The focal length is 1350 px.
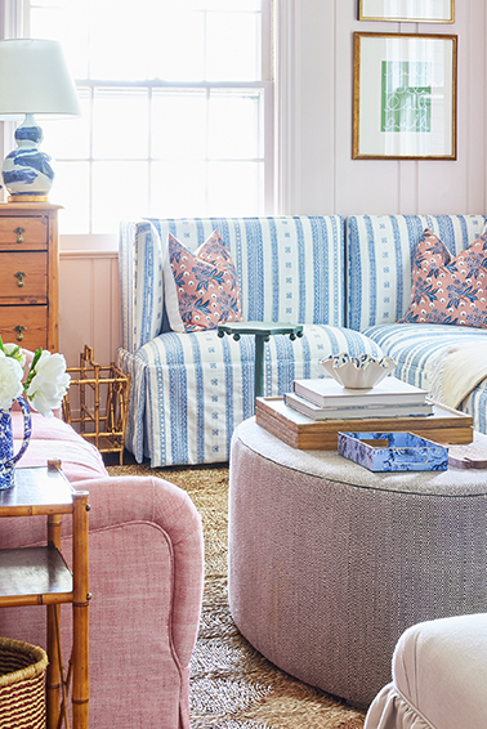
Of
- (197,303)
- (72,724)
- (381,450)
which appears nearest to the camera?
(72,724)

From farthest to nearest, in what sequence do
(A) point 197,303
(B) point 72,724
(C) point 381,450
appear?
(A) point 197,303 → (C) point 381,450 → (B) point 72,724

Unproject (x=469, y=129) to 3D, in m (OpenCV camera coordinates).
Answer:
(1.12, -1.17, 6.60)

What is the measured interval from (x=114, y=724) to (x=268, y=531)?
0.86m

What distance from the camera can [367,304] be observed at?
6218 millimetres

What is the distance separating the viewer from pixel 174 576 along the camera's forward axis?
234 centimetres

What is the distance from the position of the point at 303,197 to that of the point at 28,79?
149 centimetres

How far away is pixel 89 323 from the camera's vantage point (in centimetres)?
627

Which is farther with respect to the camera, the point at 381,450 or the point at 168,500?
the point at 381,450

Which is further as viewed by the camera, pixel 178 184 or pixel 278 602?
pixel 178 184

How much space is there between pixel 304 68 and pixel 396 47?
477 mm

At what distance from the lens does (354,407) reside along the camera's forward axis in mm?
3242

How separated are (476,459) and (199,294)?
2892 millimetres

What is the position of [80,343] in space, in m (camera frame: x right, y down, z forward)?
(-0.75, -0.10, 6.30)

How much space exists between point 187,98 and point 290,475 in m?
3.74

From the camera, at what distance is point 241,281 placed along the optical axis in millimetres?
6014

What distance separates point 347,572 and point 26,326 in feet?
9.89

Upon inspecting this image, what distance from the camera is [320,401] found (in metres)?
3.24

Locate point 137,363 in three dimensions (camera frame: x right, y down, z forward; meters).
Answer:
(-0.44, 0.00, 5.68)

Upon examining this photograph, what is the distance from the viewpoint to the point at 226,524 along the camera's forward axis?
15.1 ft

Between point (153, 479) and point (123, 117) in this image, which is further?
point (123, 117)

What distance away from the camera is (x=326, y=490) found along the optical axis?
2.89 m

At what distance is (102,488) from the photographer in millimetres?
2319
